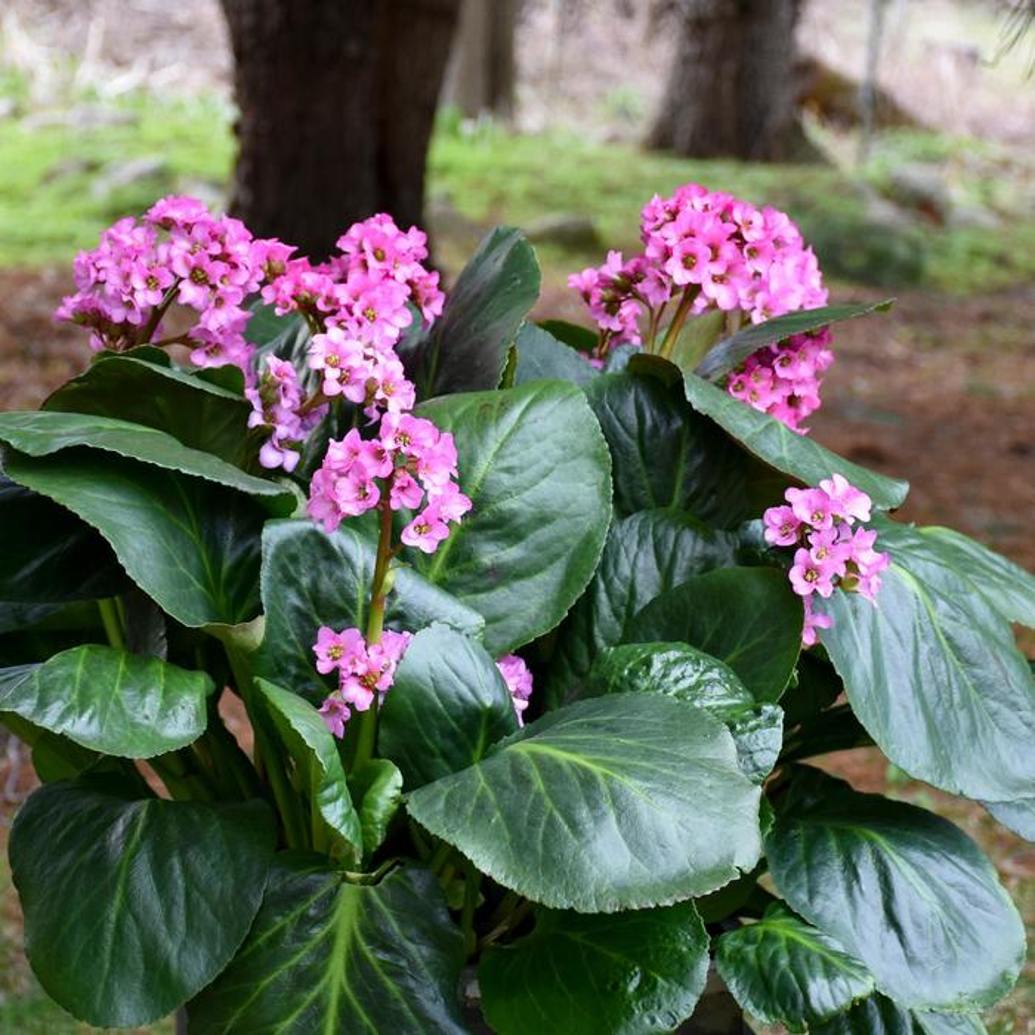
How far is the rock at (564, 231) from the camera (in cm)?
675.0
